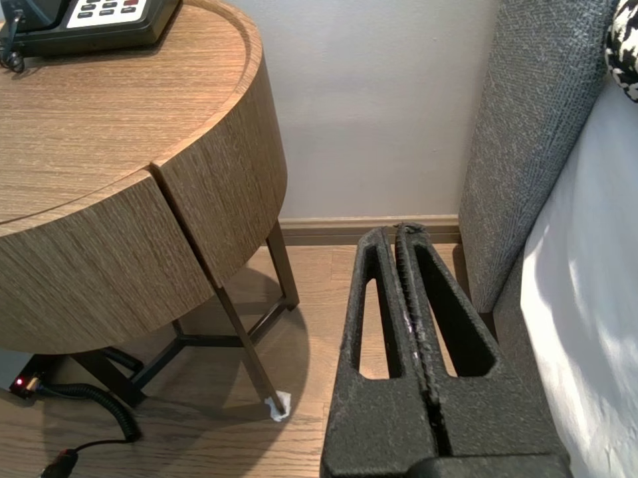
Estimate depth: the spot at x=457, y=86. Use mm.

620

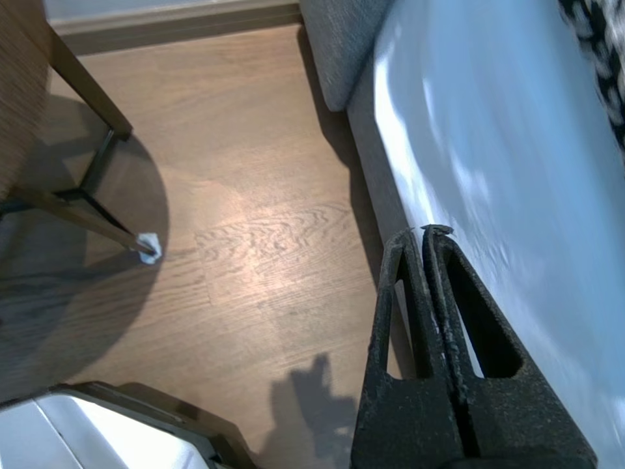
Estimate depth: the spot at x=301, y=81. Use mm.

901

